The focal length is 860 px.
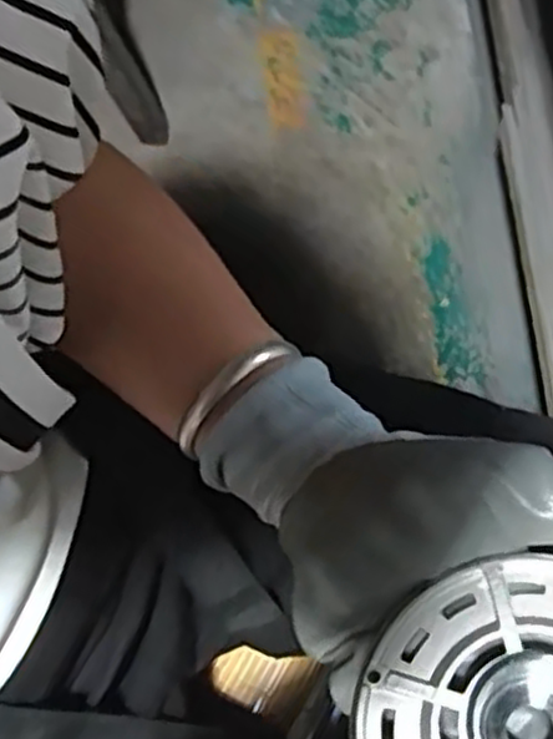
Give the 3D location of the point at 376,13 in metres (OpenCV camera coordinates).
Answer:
(0.160, -0.526, 1.358)

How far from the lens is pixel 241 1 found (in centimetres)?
140.5

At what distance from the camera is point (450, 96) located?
50.99 inches

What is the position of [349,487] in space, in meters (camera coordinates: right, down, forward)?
(0.025, 0.041, 0.288)

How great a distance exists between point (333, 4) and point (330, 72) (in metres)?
0.127

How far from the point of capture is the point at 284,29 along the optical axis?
136.3cm

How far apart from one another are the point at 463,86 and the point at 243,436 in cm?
110.7

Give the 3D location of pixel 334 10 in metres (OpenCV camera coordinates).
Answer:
(0.098, -0.533, 1.378)

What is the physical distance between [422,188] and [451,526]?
1.028 meters

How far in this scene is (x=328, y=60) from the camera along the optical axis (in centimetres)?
133.6

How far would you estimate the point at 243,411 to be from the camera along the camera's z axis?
1.030ft

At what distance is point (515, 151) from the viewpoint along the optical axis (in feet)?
3.400

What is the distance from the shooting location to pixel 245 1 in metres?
1.403

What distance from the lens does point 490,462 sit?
267 millimetres

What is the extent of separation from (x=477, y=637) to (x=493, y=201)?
1063 mm

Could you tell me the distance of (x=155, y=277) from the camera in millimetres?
339
